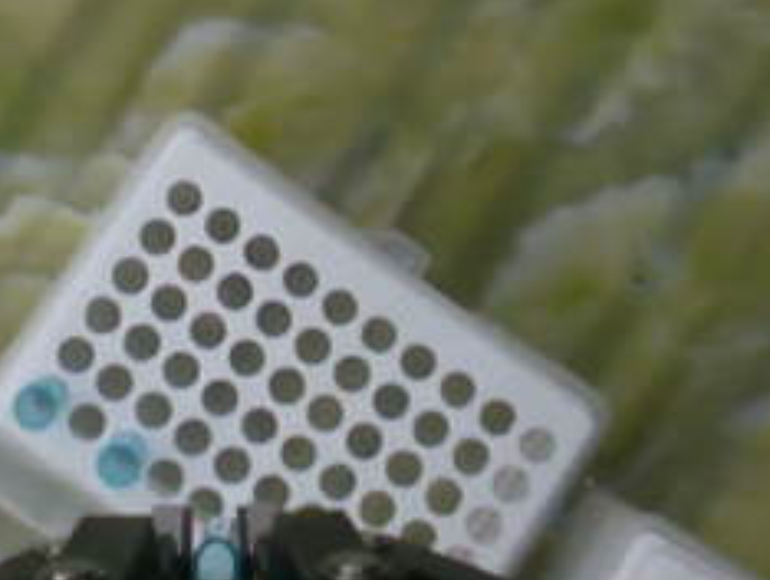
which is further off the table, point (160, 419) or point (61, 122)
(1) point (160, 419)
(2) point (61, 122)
1
